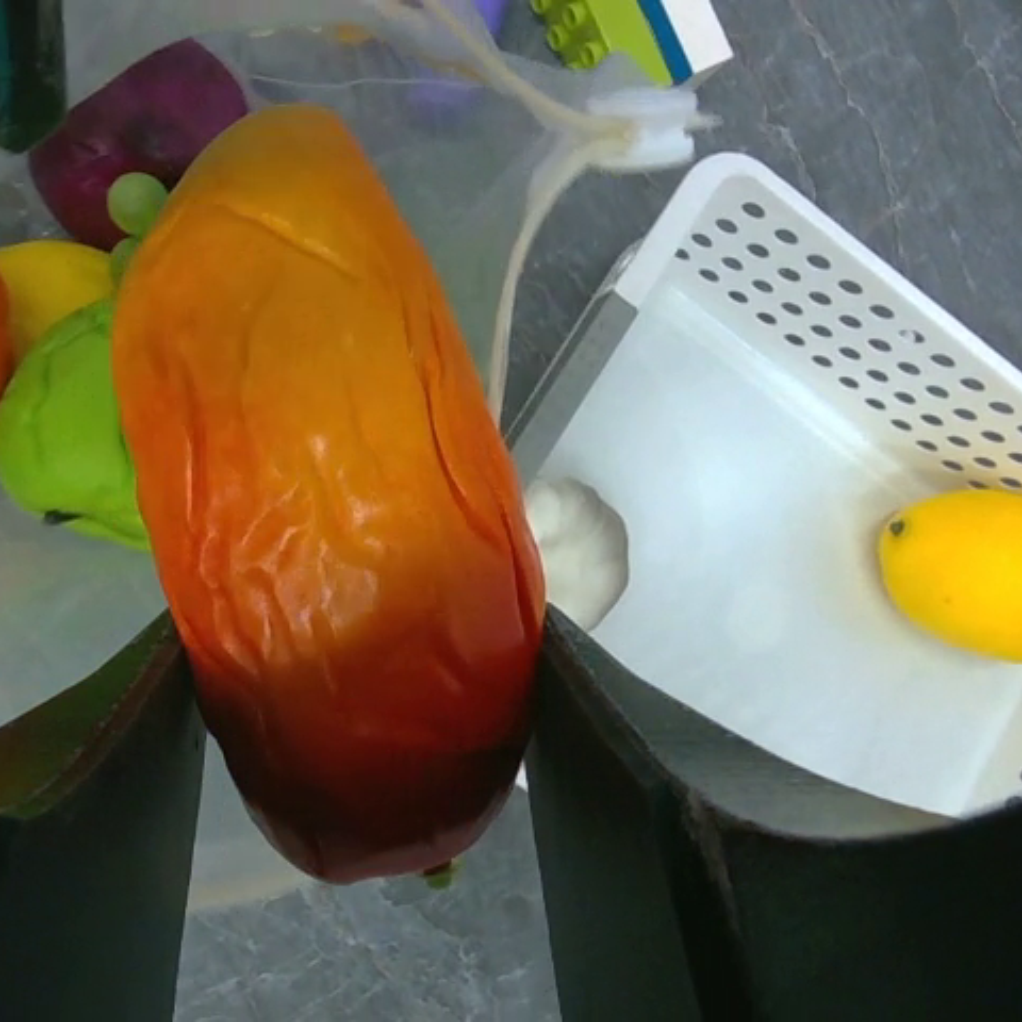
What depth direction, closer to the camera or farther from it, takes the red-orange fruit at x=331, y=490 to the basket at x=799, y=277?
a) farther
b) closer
a)
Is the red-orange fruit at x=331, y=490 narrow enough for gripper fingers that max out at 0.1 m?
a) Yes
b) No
a)
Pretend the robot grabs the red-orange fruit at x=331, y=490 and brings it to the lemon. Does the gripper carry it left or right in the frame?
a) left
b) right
b)
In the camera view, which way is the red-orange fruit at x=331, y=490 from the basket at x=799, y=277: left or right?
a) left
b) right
a)
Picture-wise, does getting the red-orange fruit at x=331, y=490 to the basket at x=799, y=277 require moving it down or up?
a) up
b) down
a)
